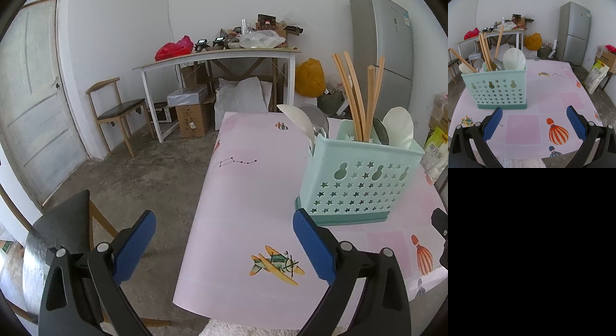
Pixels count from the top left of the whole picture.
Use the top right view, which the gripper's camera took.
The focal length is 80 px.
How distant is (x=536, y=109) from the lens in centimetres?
25.6

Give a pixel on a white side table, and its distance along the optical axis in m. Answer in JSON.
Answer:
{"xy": [489, 34], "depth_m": 0.807}

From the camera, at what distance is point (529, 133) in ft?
0.628

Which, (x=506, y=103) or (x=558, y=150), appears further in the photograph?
(x=506, y=103)

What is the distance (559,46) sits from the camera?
71.78 inches

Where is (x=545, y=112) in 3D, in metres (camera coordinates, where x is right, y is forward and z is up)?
(0.045, 0.249, -0.095)

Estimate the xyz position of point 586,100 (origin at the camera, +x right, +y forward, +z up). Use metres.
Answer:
(0.249, 0.293, -0.073)

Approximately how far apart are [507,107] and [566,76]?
373 millimetres

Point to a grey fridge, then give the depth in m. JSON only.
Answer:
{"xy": [575, 32], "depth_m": 1.312}

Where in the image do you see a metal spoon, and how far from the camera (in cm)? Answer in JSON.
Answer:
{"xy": [498, 64], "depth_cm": 19.1}

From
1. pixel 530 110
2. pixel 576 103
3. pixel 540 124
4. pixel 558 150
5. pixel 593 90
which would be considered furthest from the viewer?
pixel 593 90

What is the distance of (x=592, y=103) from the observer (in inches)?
10.78

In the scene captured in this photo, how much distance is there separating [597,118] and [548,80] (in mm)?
302

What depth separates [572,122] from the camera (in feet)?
0.267

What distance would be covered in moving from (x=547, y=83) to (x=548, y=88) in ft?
0.115

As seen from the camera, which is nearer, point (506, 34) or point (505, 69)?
point (505, 69)

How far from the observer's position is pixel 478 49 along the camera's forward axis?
146.8 centimetres

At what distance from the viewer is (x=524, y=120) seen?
0.726 feet

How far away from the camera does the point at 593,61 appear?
4.602 feet

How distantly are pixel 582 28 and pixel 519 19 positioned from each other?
1.501 meters
